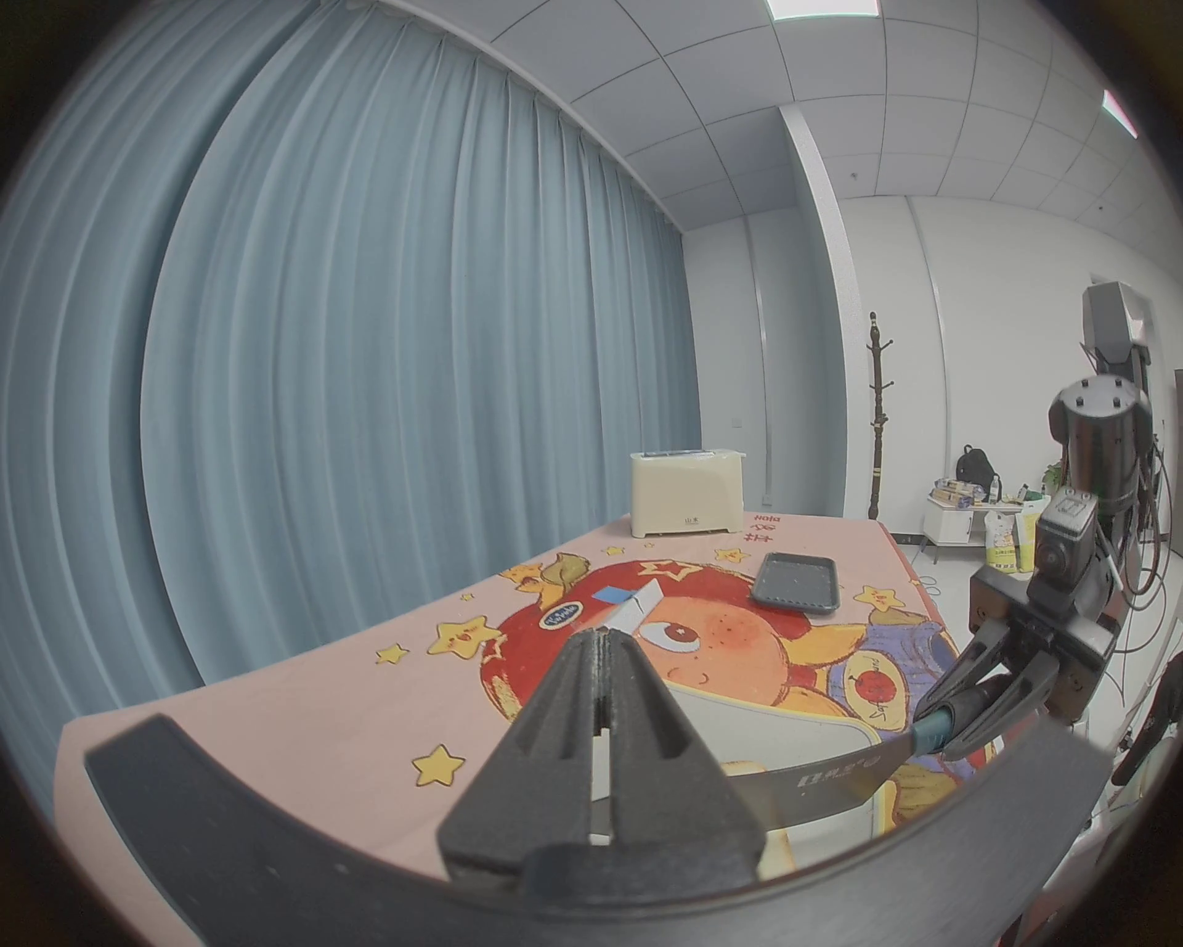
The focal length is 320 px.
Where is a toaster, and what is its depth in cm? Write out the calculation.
Location: (684, 491)
Opposite edges: (631, 495), (742, 491)
Size in pixels = √((742 − 631)² + (495 − 491)²) = 111 px
Real size ≈ 21.9 cm
Depth = focal length × real size ÷ size in pixels = 320 × 21.9 ÷ 111 = 63.1 cm
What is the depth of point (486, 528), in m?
1.076
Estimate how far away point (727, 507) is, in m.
0.597
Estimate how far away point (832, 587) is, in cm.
33.5
